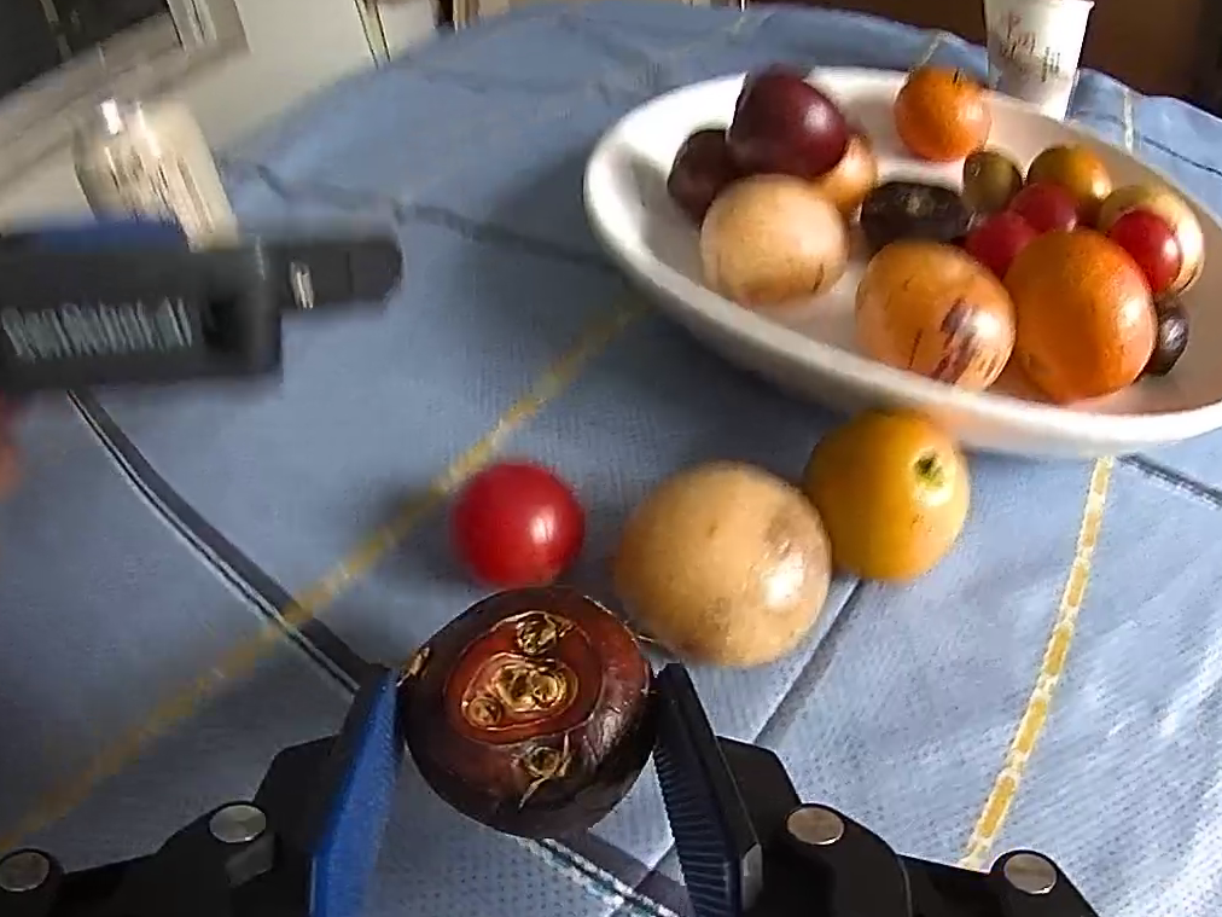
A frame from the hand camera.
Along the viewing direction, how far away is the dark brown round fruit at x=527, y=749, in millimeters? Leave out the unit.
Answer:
106
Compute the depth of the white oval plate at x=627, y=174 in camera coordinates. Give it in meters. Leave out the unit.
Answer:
0.256
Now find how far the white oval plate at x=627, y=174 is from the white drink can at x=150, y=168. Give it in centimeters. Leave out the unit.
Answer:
21.1
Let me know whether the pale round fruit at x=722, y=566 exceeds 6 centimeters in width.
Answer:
no
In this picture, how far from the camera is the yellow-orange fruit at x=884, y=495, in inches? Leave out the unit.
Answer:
5.3
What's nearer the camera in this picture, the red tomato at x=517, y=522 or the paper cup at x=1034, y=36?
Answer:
red tomato
